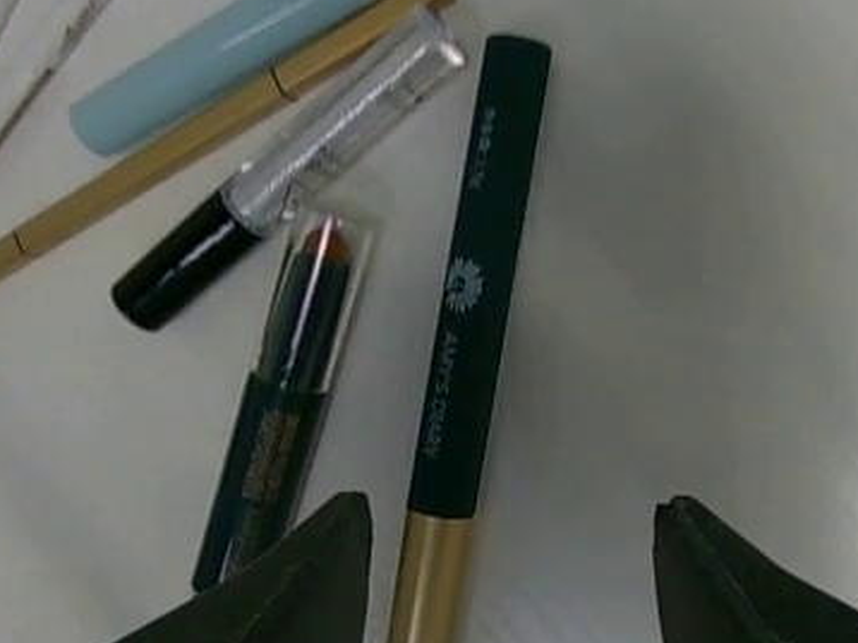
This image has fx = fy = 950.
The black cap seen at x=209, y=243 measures 13 millimeters across.
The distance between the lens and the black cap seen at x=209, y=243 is 196 millimeters.
